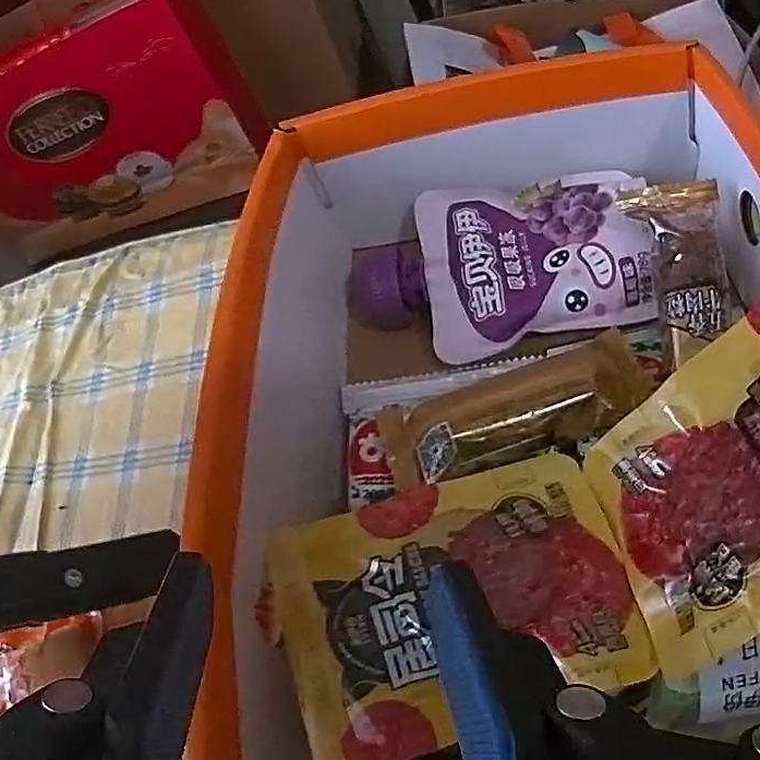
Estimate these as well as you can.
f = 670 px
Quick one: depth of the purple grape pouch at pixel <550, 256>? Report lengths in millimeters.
Approx. 235 millimeters.

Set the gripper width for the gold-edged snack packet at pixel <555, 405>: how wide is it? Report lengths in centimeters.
Approx. 2.7 centimeters.

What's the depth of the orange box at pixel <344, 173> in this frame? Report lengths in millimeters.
Approx. 263 millimeters.

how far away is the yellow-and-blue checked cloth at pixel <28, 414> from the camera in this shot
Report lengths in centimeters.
Approx. 32.8 centimeters.

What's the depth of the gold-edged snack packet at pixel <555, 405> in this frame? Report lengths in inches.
Approx. 7.8 inches.

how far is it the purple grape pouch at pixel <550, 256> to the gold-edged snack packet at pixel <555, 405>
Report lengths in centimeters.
Approx. 6.8 centimeters.

